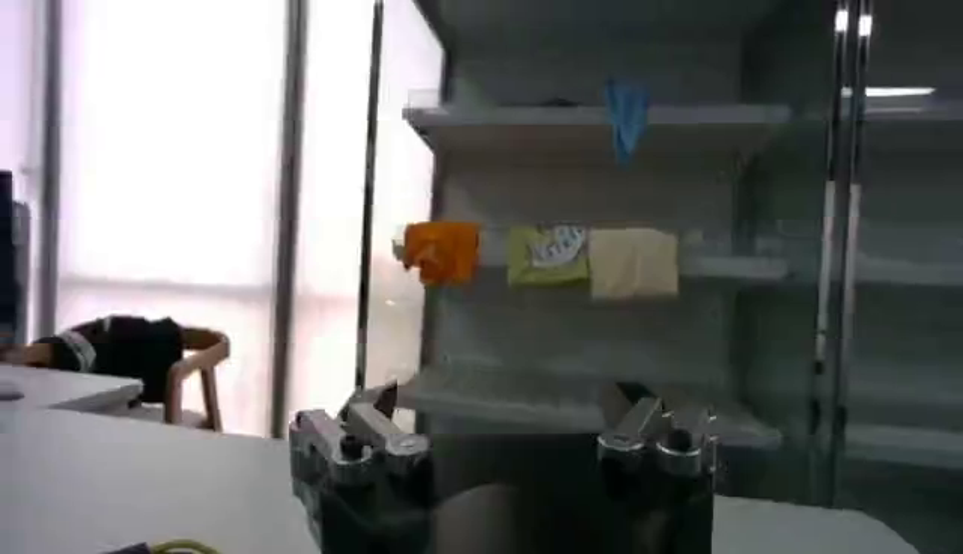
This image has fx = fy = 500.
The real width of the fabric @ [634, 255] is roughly 18.9 cm.
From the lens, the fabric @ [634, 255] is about 111.2 cm away.
